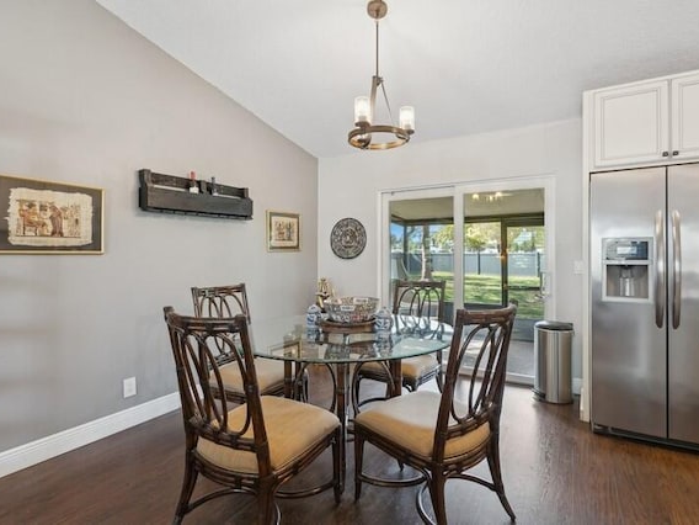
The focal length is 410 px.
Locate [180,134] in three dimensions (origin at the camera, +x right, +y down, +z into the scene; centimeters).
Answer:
(-141, -106, 344)

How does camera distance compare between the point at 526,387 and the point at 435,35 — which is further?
the point at 526,387

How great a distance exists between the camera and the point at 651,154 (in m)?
2.68

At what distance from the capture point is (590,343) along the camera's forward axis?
9.64ft

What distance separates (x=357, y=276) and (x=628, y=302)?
9.22ft

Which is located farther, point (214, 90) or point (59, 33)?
point (214, 90)

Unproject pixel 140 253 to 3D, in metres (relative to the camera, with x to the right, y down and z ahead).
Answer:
(-1.60, -0.07, 3.18)

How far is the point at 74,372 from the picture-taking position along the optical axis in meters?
2.79

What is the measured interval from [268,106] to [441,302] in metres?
2.51

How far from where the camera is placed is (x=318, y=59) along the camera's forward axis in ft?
10.6

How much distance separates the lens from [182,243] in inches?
138

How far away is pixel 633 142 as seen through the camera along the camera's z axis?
9.01 feet

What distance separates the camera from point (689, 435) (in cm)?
254

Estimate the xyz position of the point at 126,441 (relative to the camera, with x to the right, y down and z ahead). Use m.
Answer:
(-1.54, 1.24, 2.86)

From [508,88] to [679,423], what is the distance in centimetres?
269

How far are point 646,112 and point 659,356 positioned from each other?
1.64m

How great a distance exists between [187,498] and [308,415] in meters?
0.63

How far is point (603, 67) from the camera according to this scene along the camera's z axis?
2836 millimetres

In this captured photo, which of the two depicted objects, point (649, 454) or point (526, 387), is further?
point (526, 387)

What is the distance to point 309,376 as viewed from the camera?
422 centimetres

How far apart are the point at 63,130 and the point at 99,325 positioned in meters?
1.33
